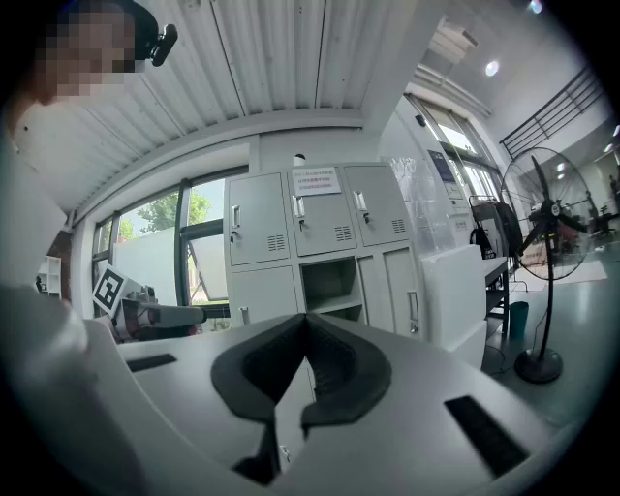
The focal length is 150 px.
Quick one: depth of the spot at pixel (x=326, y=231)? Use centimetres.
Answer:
~62.1 centimetres.
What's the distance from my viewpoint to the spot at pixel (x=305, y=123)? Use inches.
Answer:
~48.2 inches.
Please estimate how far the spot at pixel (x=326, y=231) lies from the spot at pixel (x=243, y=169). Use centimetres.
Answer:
~146.4 centimetres.
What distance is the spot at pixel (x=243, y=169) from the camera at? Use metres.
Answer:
~1.504 metres.
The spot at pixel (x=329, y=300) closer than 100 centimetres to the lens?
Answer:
Yes.
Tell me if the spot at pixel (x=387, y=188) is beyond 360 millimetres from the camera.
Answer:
Yes.
